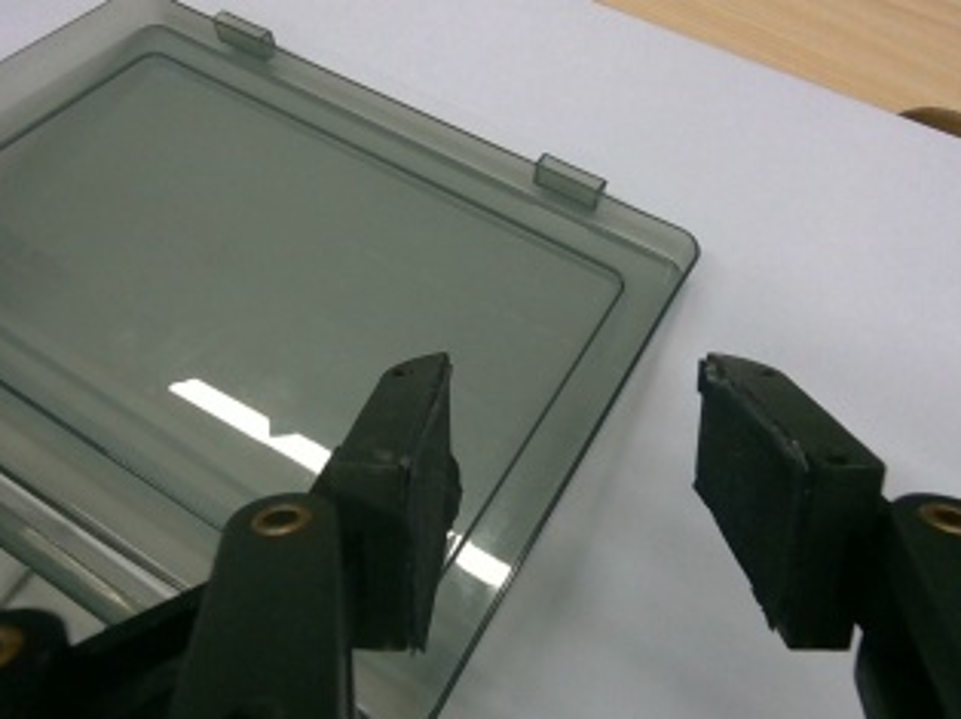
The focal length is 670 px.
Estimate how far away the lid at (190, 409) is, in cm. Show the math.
Real size ≈ 16.2 cm
Endpoints: (101, 613), (337, 78)
Size in the image = √((337 - 101)² + (613 - 78)²) = 585 px
Distance from the camera = focal length × real size / size in the image = 670 × 16.2 / 585 = 18.6 cm
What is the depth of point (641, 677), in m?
0.145
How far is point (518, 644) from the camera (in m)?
0.148
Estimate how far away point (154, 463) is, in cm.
16.1
